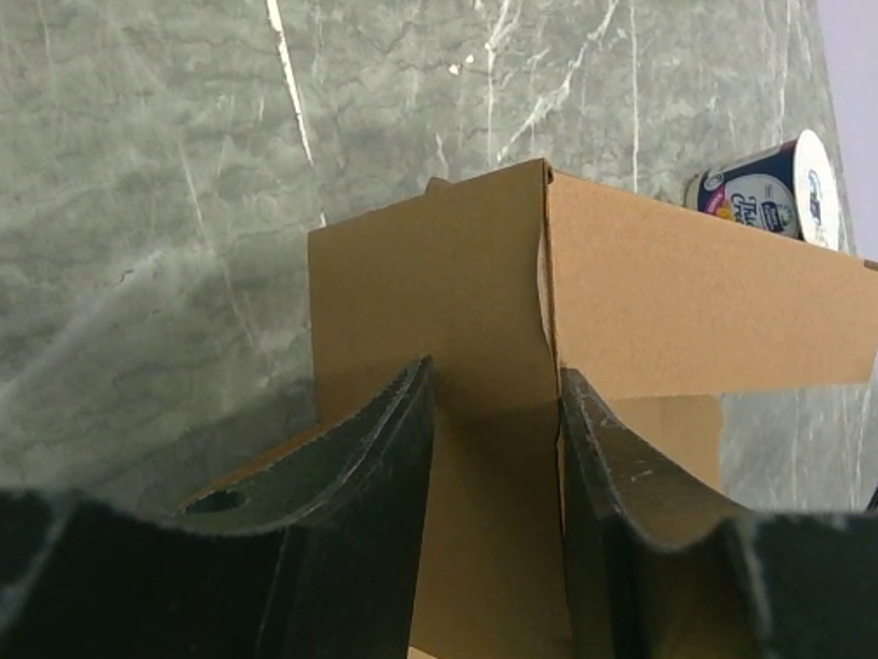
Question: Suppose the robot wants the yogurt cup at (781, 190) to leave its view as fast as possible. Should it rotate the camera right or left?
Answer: left

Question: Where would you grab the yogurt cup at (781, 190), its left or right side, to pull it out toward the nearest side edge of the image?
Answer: right

